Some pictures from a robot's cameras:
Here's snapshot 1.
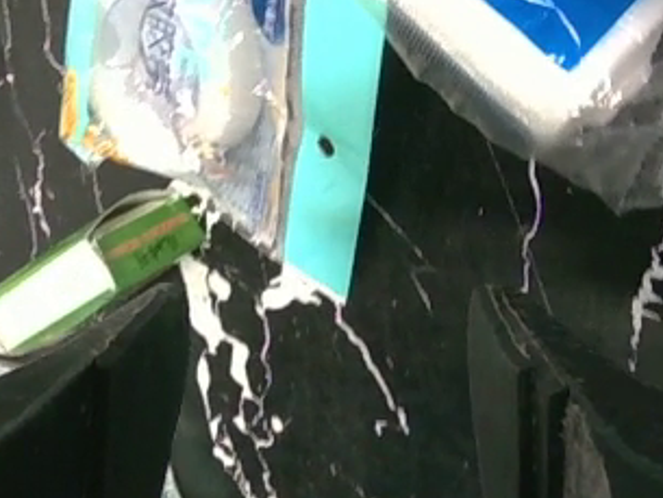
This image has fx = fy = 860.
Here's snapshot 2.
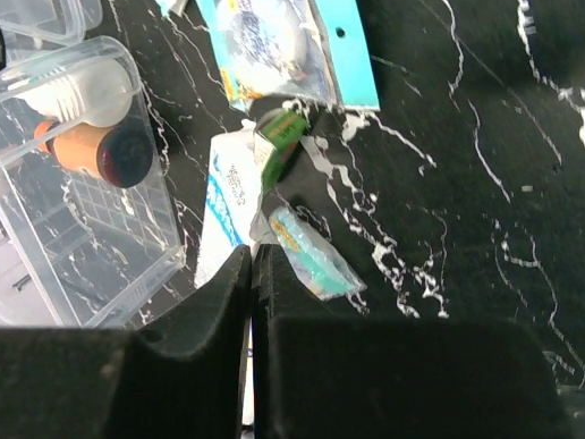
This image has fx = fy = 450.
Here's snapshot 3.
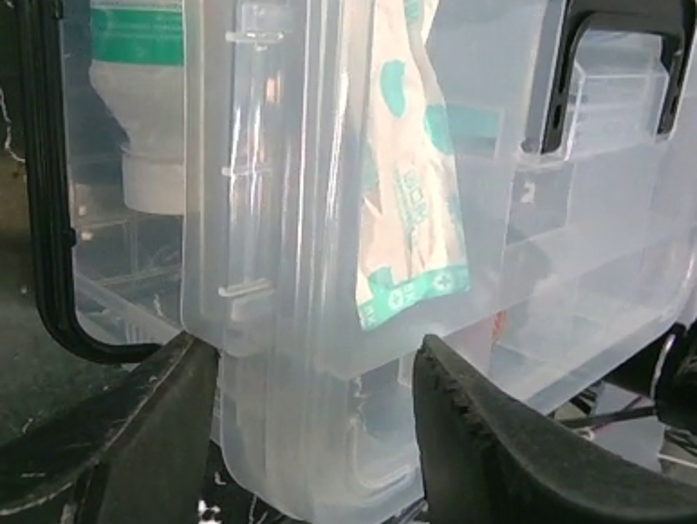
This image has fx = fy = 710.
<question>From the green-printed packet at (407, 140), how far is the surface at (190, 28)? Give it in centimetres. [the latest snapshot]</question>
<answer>4.4</answer>
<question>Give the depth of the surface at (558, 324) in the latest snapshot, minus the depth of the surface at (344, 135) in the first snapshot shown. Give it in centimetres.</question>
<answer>3.4</answer>
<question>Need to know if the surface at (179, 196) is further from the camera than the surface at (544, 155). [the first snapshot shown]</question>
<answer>yes</answer>
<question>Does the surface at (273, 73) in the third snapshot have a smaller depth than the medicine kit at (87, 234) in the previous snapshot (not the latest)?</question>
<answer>yes</answer>
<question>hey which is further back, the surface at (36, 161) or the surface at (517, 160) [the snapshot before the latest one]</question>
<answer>surface at (36, 161)</answer>
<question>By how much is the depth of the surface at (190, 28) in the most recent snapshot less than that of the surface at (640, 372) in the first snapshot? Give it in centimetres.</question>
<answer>6.8</answer>
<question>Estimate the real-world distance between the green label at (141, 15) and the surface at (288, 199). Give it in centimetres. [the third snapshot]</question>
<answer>8.1</answer>
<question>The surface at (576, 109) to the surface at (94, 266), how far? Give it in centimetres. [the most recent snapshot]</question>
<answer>15.2</answer>
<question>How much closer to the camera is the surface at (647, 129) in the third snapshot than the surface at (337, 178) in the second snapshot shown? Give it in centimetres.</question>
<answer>5.8</answer>
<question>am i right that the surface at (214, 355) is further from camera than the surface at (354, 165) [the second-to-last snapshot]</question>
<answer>no</answer>
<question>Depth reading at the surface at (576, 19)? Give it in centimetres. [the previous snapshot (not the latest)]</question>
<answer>16.5</answer>
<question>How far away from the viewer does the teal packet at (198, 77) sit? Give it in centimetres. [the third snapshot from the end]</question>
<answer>19.1</answer>
